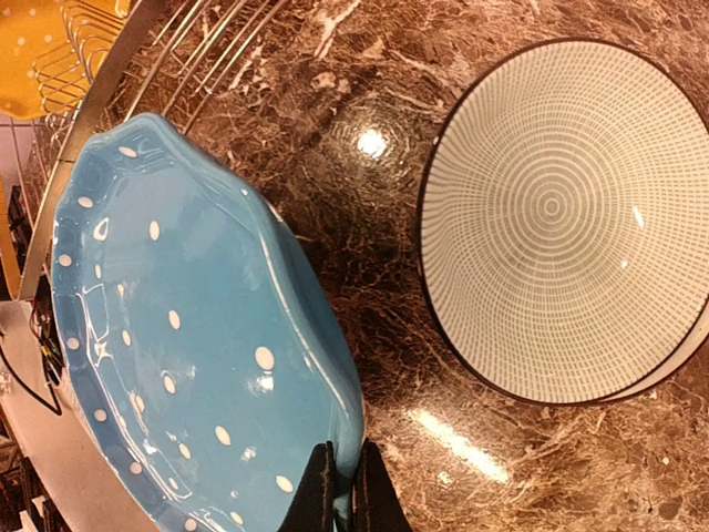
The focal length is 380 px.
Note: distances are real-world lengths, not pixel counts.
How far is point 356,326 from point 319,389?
11.6 centimetres

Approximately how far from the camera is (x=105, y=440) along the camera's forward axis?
17.2 cm

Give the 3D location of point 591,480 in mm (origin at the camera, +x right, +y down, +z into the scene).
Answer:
(133, 115, 152)

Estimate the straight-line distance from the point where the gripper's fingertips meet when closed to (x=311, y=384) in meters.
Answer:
0.02

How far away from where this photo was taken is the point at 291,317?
0.08 meters

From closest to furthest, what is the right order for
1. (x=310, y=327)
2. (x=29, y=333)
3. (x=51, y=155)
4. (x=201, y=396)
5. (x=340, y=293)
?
(x=310, y=327), (x=201, y=396), (x=340, y=293), (x=51, y=155), (x=29, y=333)

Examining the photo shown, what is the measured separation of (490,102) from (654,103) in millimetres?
58

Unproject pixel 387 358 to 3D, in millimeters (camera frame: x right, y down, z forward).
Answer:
(23, 50, 202)

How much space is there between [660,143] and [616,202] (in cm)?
3.2

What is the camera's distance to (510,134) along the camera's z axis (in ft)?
0.34

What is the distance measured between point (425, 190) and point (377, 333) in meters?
0.12

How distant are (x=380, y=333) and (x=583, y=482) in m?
0.14

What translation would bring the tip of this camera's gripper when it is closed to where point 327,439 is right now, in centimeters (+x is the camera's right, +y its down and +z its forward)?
(-0.5, -0.6, 0.1)

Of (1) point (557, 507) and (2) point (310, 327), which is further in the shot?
(1) point (557, 507)

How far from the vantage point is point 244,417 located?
0.12m

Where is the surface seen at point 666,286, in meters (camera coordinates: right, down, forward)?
(0.115, 0.007, 0.101)

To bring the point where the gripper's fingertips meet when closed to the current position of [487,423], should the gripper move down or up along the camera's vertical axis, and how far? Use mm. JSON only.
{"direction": "down", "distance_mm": 31}

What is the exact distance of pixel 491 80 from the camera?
0.08 m

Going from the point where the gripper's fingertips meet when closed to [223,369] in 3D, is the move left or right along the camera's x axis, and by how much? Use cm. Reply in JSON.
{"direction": "left", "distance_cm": 4.0}

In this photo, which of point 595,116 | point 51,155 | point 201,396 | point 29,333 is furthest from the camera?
point 29,333

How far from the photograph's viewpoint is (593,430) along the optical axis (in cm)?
15.4

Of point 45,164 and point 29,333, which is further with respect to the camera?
point 29,333

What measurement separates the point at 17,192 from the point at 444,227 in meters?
0.70

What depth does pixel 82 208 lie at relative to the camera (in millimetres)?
148

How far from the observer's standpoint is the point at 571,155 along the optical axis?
0.12 metres

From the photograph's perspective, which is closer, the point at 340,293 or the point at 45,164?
the point at 340,293

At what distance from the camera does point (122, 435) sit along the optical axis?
0.17 m
